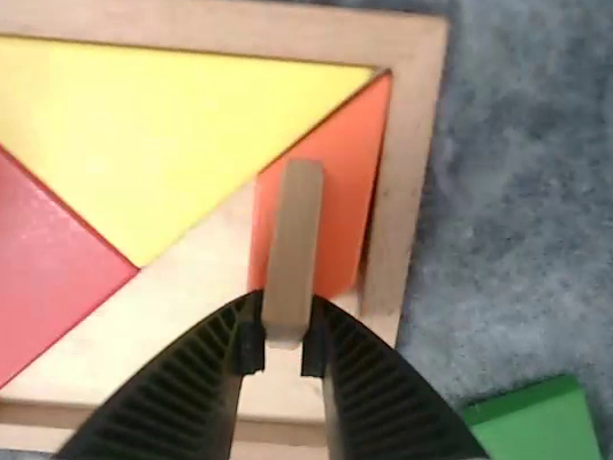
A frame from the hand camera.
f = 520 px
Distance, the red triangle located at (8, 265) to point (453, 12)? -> 11.5 cm.
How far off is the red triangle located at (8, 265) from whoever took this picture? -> 12.4 cm.
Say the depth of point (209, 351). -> 10.2 cm.
